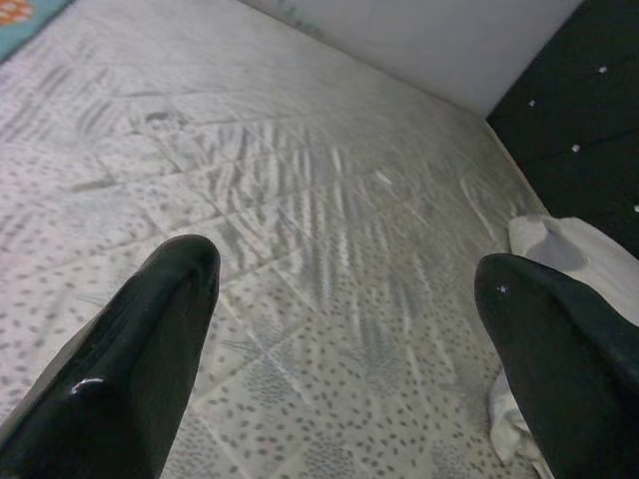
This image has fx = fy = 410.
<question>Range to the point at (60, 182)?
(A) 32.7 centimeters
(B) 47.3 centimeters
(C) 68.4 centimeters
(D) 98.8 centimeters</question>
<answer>B</answer>
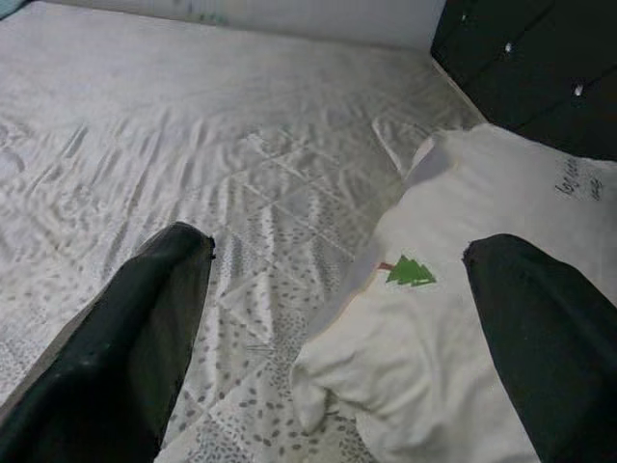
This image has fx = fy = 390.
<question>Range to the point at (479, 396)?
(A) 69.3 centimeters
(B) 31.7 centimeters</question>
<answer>B</answer>
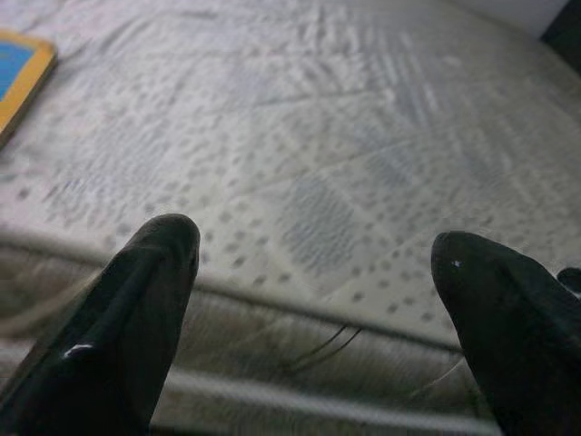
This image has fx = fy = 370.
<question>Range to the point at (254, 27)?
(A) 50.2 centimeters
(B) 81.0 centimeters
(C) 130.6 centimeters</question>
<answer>A</answer>
